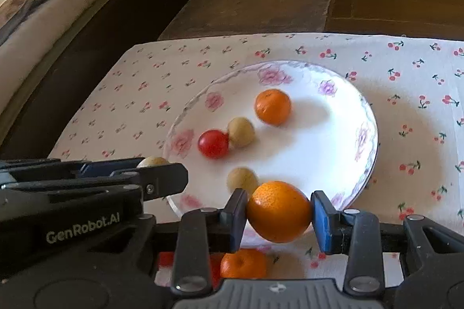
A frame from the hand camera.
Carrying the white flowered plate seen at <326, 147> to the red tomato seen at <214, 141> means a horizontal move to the left in the frame.
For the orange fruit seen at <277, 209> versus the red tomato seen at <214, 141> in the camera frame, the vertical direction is down.
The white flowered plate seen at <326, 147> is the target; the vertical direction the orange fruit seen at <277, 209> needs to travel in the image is up.
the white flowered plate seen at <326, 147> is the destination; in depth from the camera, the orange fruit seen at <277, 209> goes farther
